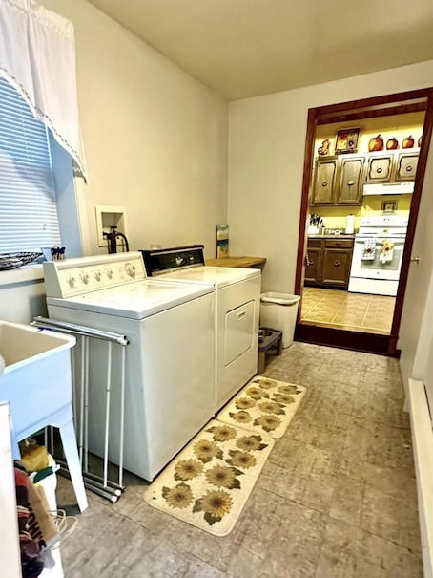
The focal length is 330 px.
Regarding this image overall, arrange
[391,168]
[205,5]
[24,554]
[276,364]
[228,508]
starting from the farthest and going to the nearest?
1. [391,168]
2. [276,364]
3. [205,5]
4. [228,508]
5. [24,554]

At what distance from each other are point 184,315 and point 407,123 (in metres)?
5.42

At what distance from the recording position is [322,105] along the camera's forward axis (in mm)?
3203

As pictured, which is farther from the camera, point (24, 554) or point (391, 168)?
point (391, 168)

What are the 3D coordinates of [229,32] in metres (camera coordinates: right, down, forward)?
(0.07, -1.62, 2.30)

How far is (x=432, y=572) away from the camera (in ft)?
3.20

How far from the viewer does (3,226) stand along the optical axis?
167 cm

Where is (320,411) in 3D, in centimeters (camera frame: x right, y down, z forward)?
(71, 85, 223)

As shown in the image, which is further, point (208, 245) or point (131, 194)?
point (208, 245)

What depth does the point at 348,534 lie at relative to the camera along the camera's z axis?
4.33ft

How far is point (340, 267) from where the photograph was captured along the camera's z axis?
568 centimetres

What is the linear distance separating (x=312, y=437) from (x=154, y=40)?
2.75 metres

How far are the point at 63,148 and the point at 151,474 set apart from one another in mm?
1731

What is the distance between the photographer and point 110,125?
213cm

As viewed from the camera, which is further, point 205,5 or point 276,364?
point 276,364

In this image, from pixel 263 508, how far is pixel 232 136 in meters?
3.34

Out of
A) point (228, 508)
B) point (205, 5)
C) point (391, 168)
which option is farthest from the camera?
point (391, 168)

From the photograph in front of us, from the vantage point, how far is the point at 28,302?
1.67 m

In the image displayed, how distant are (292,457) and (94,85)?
2.40 m

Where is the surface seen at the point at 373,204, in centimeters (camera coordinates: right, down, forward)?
(256, -134, 575)

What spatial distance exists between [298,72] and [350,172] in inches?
122

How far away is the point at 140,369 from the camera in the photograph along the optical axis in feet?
4.67

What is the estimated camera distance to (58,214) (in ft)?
6.43
